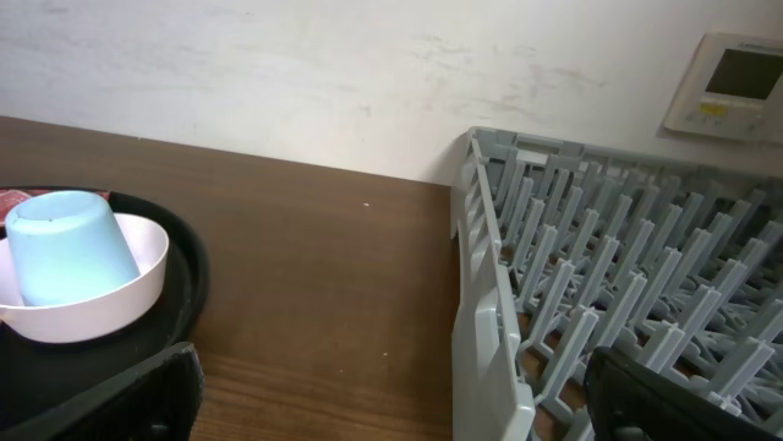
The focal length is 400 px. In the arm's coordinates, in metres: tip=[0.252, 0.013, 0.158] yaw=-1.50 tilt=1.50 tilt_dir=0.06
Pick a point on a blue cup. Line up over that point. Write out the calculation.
Blue cup: pixel (67, 245)
Spot straight below the gripper: below the picture
Gap right in the picture ~ -0.198 m
Gap up in the picture ~ 0.146 m
Picture right, in the arm's axes = (cos(yaw), sin(yaw)) = (cos(-1.50), sin(-1.50)) = (0.071, -0.997)
Picture up, in the arm's axes = (-sin(yaw), cos(yaw)) = (0.997, 0.071)
Move = gap right * picture right + gap up * picture up = -0.198 * (0.071, -0.997) + 0.146 * (0.997, 0.071) = (0.132, 0.208) m
Goal = tip + move = (0.252, 0.013) + (0.132, 0.208) = (0.384, 0.221) m
Distance to move = sqrt(0.132**2 + 0.208**2) = 0.246 m
Lined up before moving (within 0.02 m)? 0.246 >= 0.02, so no
